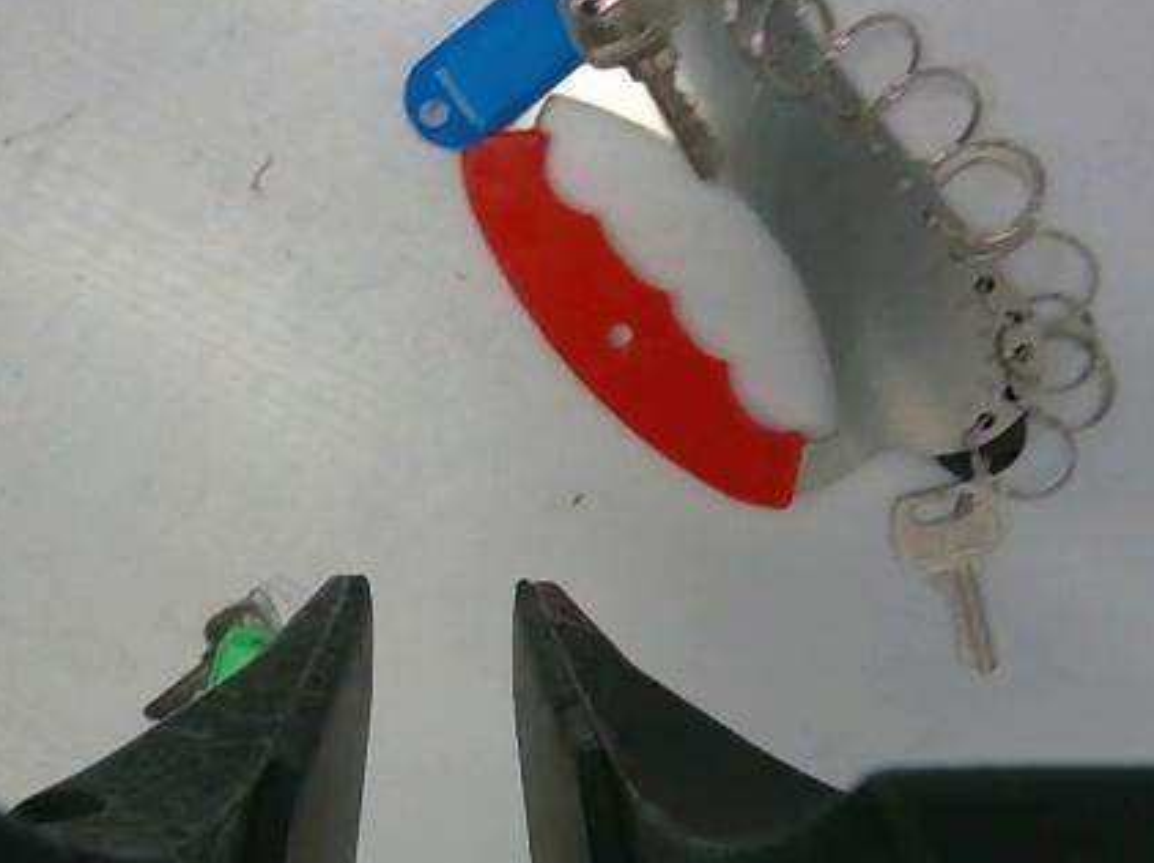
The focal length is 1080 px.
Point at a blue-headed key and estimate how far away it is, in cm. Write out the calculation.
Pixel: (494, 58)
Opposite edges: (418, 128), (562, 15)
Span in pixels = sqrt((562 - 418)**2 + (128 - 15)**2) = 183 px
Actual span ~ 4.1 cm
Depth = focal length * actual span / span in pixels = 1080 * 4.1 / 183 = 24.2 cm
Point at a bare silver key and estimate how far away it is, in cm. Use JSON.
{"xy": [952, 571], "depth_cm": 27.0}
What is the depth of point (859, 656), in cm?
28.1
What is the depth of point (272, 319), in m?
0.274
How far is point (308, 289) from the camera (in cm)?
27.0
